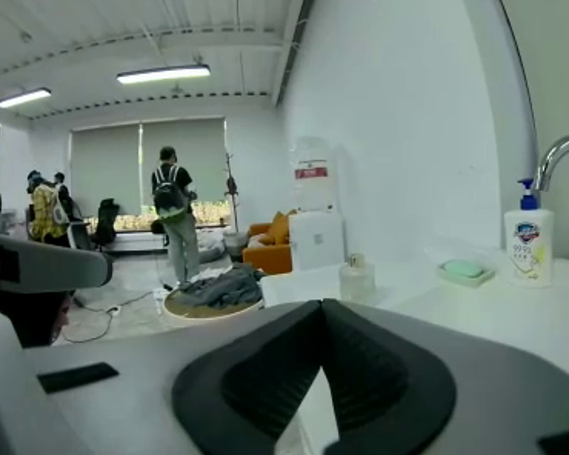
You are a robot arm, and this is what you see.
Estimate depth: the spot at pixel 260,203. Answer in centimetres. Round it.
That's 426 cm.
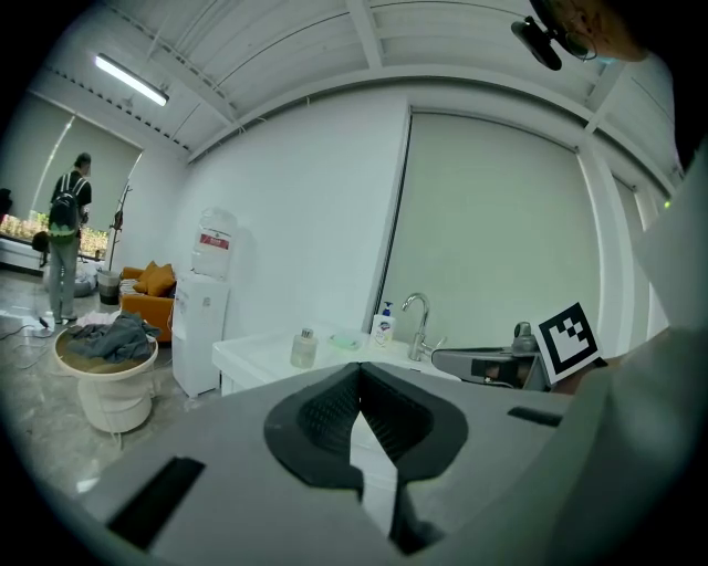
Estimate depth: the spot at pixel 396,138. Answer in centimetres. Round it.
That's 83 cm.
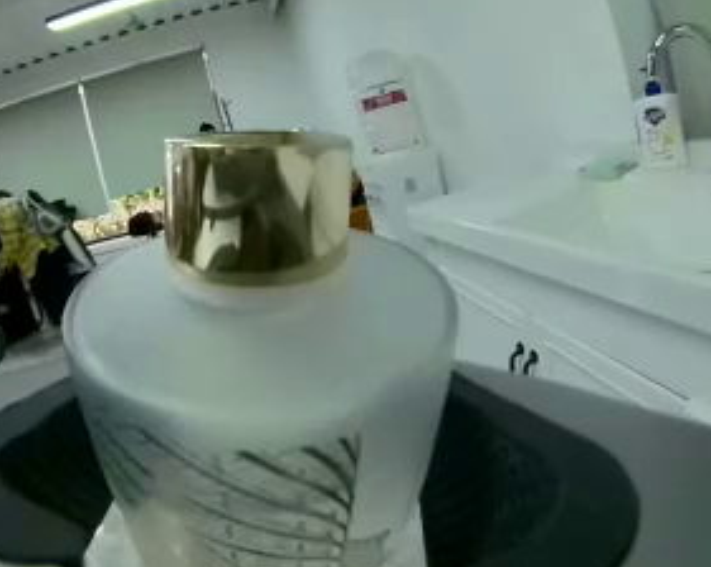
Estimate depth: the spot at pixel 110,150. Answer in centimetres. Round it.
That's 382 cm.
